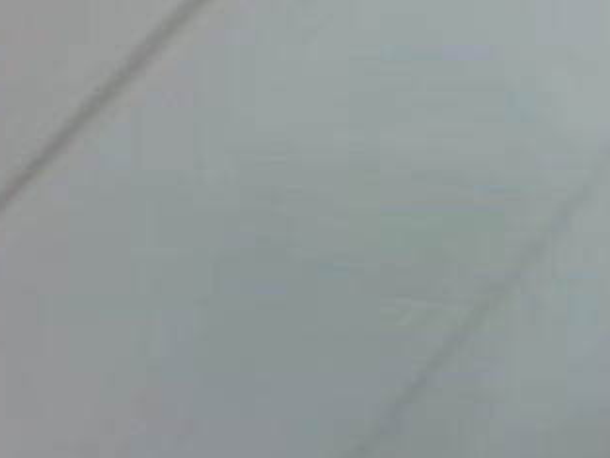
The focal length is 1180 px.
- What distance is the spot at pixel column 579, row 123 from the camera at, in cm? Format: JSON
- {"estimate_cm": 77.8}
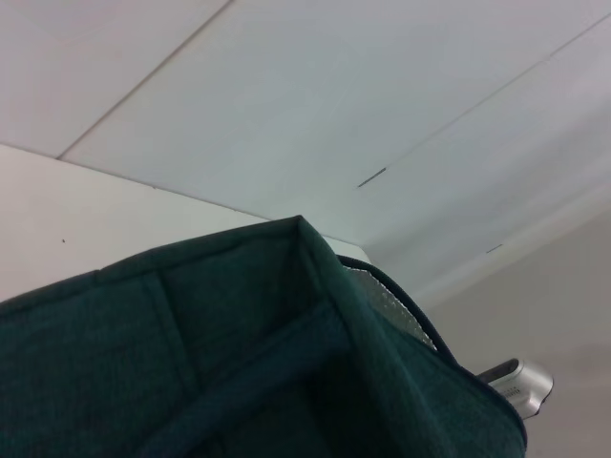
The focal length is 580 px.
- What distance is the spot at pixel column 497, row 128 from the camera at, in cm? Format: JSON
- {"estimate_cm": 74.3}
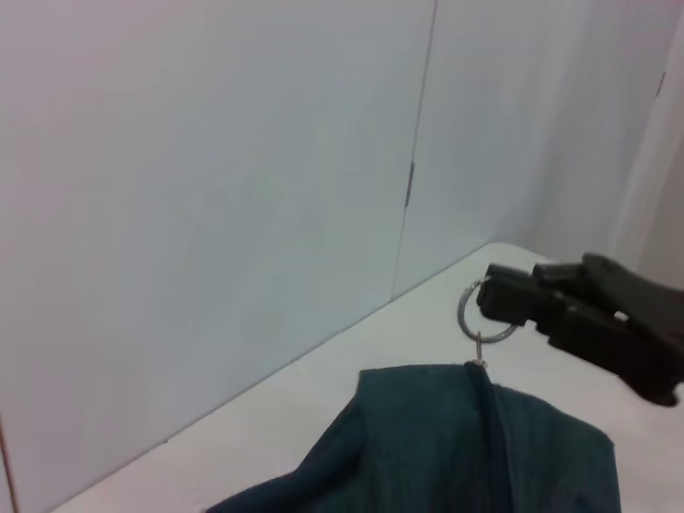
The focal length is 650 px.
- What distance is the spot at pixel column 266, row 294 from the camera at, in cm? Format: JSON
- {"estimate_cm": 47.9}
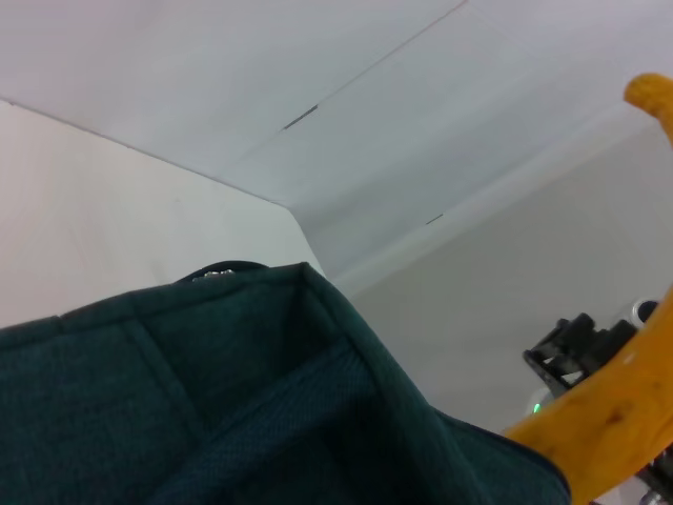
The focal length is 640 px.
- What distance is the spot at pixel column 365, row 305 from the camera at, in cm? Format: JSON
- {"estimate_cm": 163.9}
